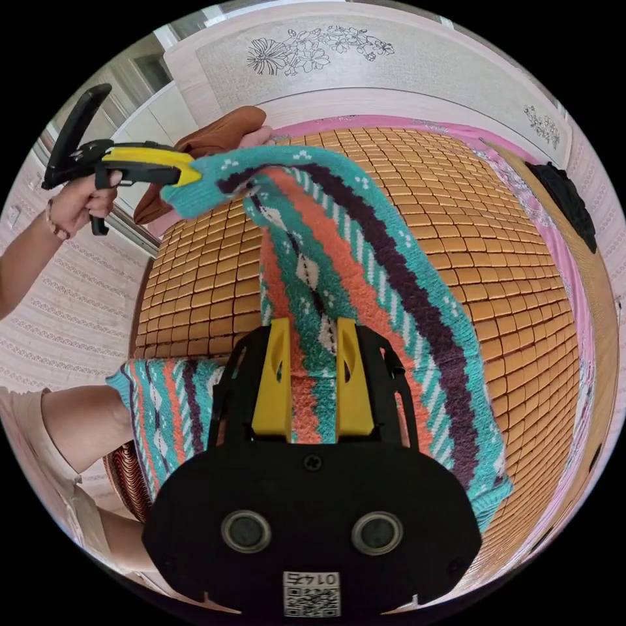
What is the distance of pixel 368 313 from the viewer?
0.495 ft

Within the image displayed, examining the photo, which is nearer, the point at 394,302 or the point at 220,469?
the point at 220,469

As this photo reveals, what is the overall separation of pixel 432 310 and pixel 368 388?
0.365ft

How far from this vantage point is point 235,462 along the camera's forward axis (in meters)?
0.043

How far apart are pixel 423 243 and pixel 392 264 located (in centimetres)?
6.2

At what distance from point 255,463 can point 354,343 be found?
0.071 meters

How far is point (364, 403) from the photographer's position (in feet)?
0.221

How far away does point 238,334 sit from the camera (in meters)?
0.185

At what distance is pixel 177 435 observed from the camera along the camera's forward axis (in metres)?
0.160

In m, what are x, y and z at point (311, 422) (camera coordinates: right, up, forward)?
(-0.001, -0.085, 0.137)

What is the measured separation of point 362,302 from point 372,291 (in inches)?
0.55

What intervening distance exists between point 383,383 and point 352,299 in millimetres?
95

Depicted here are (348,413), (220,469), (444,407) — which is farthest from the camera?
(444,407)

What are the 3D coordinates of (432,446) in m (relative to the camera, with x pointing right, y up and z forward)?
(0.102, -0.107, 0.112)

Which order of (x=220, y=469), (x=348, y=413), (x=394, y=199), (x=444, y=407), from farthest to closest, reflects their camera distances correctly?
(x=394, y=199)
(x=444, y=407)
(x=348, y=413)
(x=220, y=469)

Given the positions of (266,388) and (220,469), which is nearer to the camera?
(220,469)

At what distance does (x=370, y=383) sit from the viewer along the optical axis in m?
0.075

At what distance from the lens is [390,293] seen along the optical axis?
15.2 centimetres

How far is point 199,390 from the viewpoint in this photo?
161 millimetres

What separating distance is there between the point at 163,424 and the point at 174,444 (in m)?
0.029

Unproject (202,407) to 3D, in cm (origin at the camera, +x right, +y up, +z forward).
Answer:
(-11.5, -9.3, 15.9)

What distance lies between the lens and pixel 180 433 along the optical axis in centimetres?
15.9

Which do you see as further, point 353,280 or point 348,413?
point 353,280
